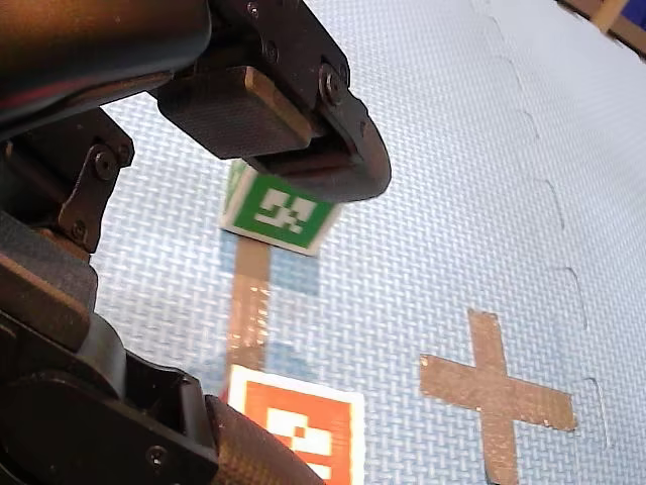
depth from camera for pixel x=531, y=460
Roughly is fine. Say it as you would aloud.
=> Twenty-one centimetres
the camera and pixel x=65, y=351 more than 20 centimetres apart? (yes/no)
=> No
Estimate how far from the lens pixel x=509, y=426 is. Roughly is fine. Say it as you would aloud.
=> Twenty-two centimetres
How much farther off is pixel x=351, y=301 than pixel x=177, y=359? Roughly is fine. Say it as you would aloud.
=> Four centimetres
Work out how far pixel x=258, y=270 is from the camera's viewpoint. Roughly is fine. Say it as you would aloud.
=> Twenty-two centimetres
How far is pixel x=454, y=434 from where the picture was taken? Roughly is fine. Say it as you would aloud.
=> Twenty-one centimetres
